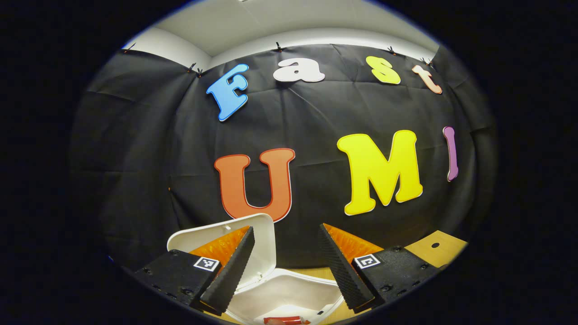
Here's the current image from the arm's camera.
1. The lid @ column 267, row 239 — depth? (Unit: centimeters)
21.9
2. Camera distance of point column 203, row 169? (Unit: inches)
19.4
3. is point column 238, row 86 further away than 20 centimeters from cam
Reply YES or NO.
YES.
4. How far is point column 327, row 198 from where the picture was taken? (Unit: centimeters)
42.5
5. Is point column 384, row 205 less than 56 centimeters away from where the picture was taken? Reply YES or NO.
YES.
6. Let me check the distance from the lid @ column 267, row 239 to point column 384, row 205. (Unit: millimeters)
397
